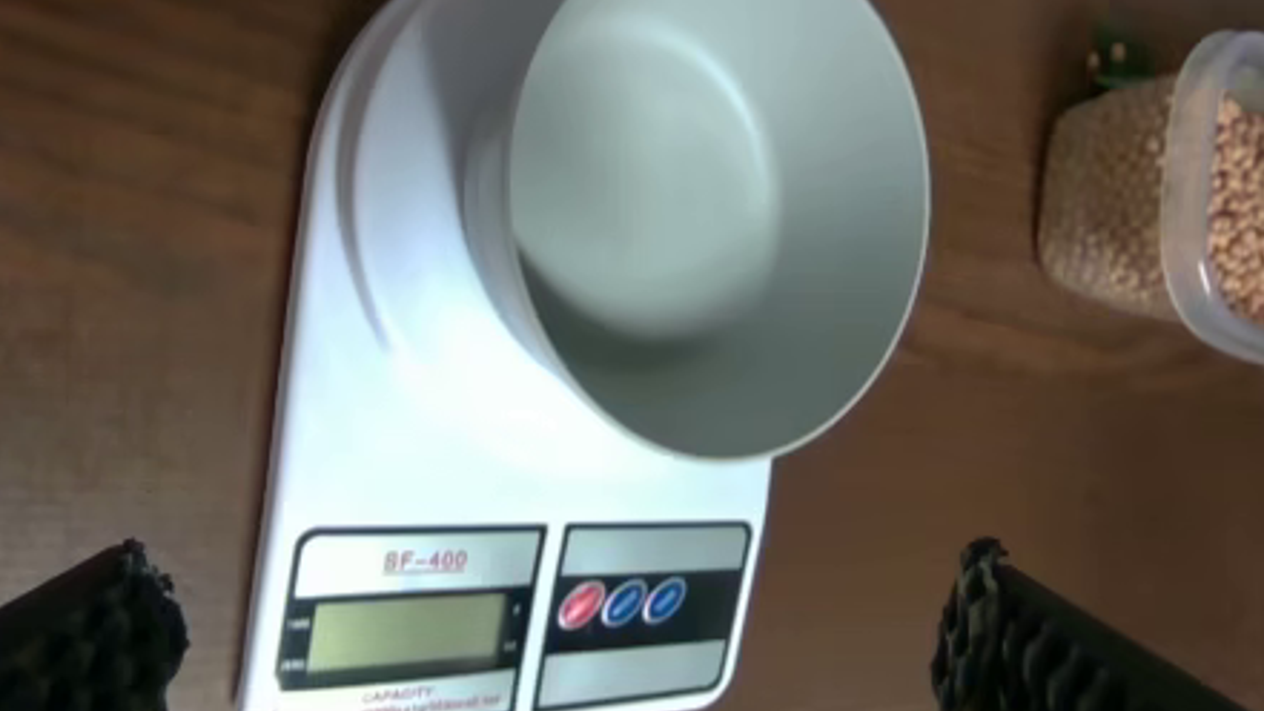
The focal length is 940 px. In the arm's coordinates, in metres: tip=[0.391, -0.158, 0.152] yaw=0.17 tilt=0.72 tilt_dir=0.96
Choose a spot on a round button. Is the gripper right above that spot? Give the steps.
Round button: pixel (669, 594)
Spot straight below the gripper: (225, 432)
Error right in the image ≈ 0.125 m
Error up in the image ≈ -0.054 m
Image right, in the arm's axes = (cos(yaw), sin(yaw)) = (cos(0.17), sin(0.17)) = (0.986, 0.169)
Image up, in the arm's axes = (-sin(yaw), cos(yaw)) = (-0.169, 0.986)
Move = error right · image right + error up · image up = 0.125 · (0.986, 0.169) + (-0.054) · (-0.169, 0.986) = (0.132, -0.032) m
Goal = tip + move = (0.391, -0.158) + (0.132, -0.032) = (0.523, -0.190) m
Distance to move = √(0.132² + (-0.032)²) = 0.136 m
Lined up (within 0.02 m)? 0.136 ≥ 0.02, so no
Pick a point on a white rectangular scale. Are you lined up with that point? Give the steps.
White rectangular scale: pixel (505, 571)
Spot straight below the gripper: (225, 432)
Error right in the image ≈ 0.068 m
Error up in the image ≈ -0.039 m
Image right, in the arm's axes = (cos(yaw), sin(yaw)) = (cos(0.17), sin(0.17)) = (0.986, 0.169)
Image up, in the arm's axes = (-sin(yaw), cos(yaw)) = (-0.169, 0.986)
Move = error right · image right + error up · image up = 0.068 · (0.986, 0.169) + (-0.039) · (-0.169, 0.986) = (0.074, -0.027) m
Goal = tip + move = (0.391, -0.158) + (0.074, -0.027) = (0.465, -0.185) m
Distance to move = √(0.074² + (-0.027)²) = 0.079 m
Lined up (within 0.02 m)? 0.079 ≥ 0.02, so no
